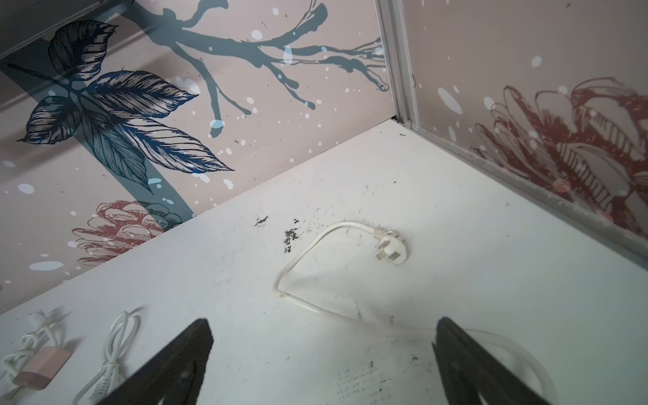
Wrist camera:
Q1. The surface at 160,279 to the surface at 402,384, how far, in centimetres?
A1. About 42.5 centimeters

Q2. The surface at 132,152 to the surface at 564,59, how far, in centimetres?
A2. About 69.2 centimeters

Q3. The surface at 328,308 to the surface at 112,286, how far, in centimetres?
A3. About 48.2 centimeters

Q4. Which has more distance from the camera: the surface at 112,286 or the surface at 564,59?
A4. The surface at 112,286

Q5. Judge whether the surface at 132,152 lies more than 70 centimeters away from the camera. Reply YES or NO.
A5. NO

